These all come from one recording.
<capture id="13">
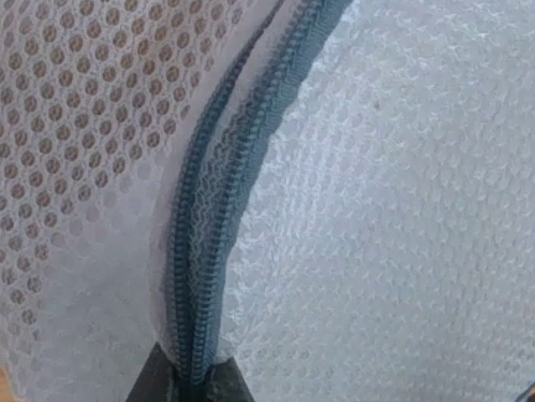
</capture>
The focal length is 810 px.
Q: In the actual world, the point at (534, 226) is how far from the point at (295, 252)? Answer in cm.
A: 6.7
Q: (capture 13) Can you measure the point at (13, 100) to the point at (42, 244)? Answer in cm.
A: 2.7
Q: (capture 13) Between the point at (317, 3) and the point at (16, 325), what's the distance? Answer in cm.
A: 8.5
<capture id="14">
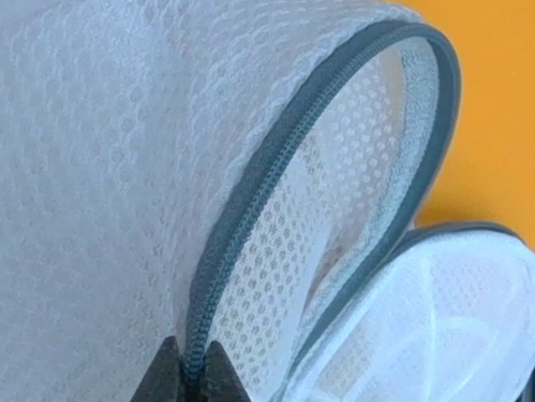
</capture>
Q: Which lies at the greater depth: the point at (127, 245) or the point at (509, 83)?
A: point at (509, 83)
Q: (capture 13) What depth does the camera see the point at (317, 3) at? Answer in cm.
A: 11.3
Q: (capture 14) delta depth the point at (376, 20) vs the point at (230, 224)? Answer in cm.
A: 2.3
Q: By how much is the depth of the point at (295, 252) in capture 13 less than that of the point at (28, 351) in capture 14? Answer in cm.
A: 2.7
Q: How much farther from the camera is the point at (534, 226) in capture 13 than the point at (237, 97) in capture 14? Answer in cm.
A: 3.2
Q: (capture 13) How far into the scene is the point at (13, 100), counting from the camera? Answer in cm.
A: 14.5
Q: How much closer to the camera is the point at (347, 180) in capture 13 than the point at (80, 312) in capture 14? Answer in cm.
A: 2.1
